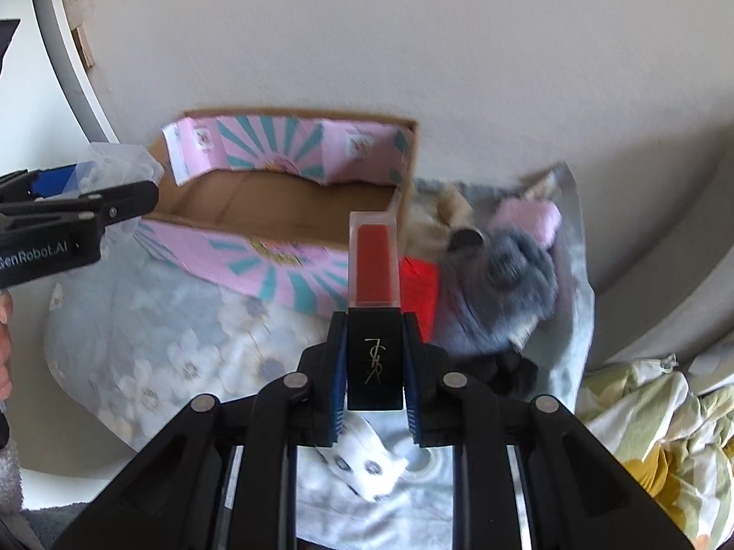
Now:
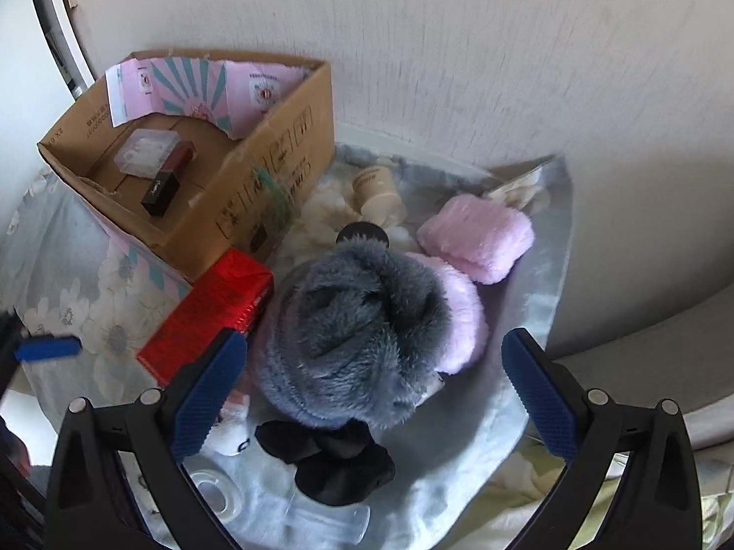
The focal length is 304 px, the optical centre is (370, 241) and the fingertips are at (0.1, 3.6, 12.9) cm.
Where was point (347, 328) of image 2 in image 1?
[523, 270]
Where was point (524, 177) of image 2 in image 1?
[544, 181]
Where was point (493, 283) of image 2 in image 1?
[548, 246]
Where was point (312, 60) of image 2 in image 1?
[403, 119]
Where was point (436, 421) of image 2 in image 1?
[542, 340]
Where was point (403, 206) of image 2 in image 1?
[472, 214]
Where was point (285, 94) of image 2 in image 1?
[380, 146]
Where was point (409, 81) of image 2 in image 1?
[461, 127]
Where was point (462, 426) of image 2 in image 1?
[562, 331]
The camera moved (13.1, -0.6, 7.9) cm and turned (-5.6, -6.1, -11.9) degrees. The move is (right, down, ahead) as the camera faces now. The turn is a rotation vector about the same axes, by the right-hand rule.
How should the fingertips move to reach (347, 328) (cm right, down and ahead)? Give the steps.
Same point in image 1: (523, 270)
Lens distortion: too large to triangulate
Depth ≈ 11.3 cm
Right of the camera = (x - centre x) · depth / focal length = (347 - 370) · 11.3 / 304 = -0.9 cm
Down from the camera = (y - centre y) · depth / focal length = (328 - 241) · 11.3 / 304 = 3.2 cm
From the fingertips = (right, down, depth) - fingertips = (-0.9, 3.2, 11.3) - (0.1, 3.6, 12.9) = (-1.0, -0.4, -1.6) cm
Would the fingertips close on that exact spot? yes
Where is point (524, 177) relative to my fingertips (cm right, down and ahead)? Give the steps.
Same point in image 1: (544, 181)
Lens distortion: too large to triangulate
Depth ≈ 18.4 cm
Right of the camera ≈ 10.5 cm
Down from the camera ≈ -4.4 cm
From the fingertips = (right, down, depth) - fingertips = (10.5, -4.4, 18.4) - (0.1, 3.6, 12.9) = (10.4, -8.0, 5.5) cm
Would the fingertips close on that exact spot? no
